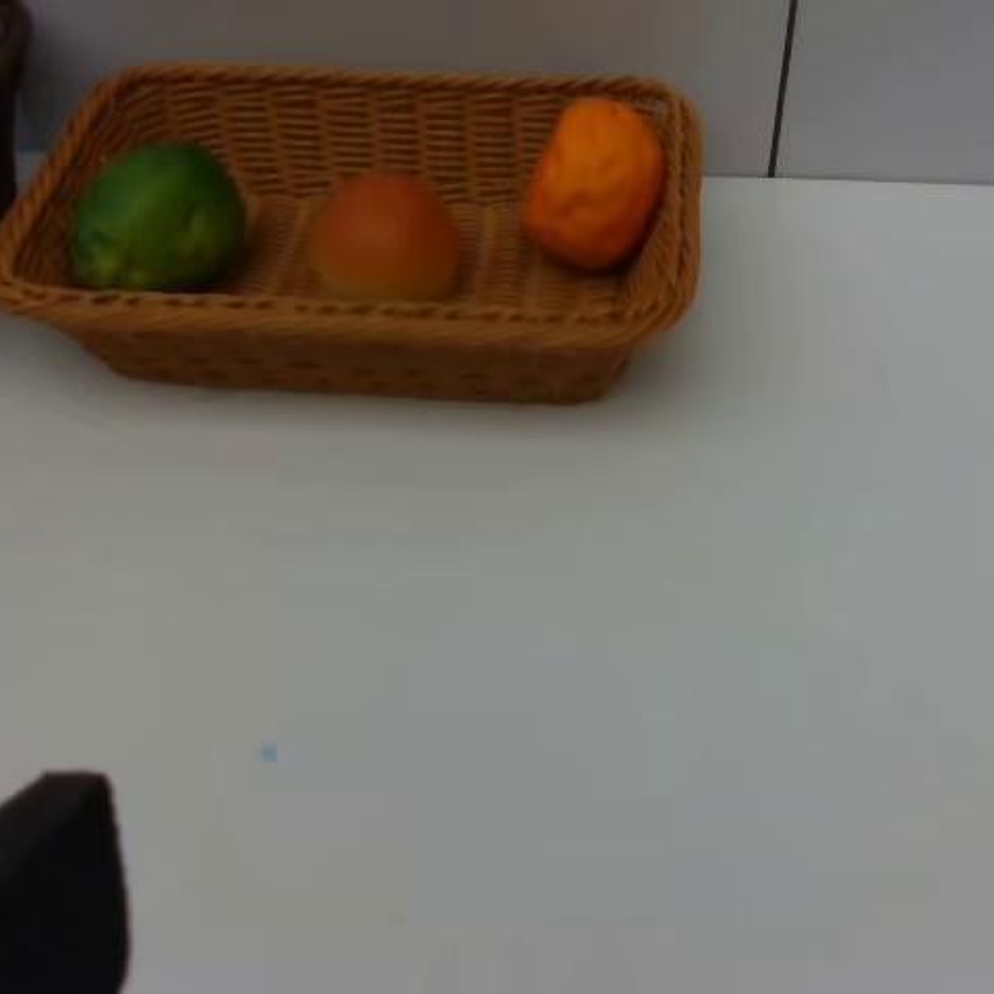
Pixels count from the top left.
Sanity check: how long is the tan basket really (centimeters)?
Answer: Best guess, 30.0 centimetres.
Estimate the distance from the camera to the tan basket. Report lengths in centimeters.
Answer: Roughly 52.5 centimetres from the viewpoint.
